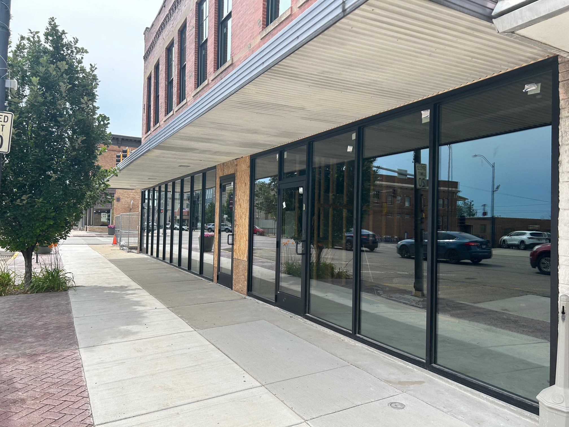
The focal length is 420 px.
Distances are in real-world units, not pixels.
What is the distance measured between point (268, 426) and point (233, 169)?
7264 mm

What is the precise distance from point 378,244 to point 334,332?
1566mm

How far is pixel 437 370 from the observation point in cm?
458

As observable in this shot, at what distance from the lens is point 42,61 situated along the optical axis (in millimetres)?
8914

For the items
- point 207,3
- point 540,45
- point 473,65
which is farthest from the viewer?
point 207,3

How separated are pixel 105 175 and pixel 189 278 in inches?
137

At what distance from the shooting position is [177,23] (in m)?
12.9

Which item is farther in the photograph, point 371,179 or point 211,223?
point 211,223

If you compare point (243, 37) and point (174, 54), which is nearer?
point (243, 37)

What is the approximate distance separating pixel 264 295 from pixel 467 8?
666 cm

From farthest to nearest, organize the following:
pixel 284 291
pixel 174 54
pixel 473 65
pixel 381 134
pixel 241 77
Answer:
pixel 174 54 > pixel 284 291 > pixel 381 134 > pixel 241 77 > pixel 473 65

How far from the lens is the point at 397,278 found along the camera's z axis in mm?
5344

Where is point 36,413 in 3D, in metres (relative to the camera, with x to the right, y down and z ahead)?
(-2.12, 1.71, 3.57)

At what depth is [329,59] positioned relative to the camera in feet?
12.7

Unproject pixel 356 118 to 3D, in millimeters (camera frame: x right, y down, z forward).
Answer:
(1018, -1350, 5926)

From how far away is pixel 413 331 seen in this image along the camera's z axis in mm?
5246

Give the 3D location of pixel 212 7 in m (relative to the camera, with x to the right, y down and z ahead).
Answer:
(-1.74, -4.95, 10.04)

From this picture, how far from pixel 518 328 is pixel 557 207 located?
49.9 inches

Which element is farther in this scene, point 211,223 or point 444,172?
point 211,223

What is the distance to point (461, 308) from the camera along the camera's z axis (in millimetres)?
4527

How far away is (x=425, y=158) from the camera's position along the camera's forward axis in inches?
199

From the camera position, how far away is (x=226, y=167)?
10453mm

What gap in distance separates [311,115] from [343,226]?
69.7 inches
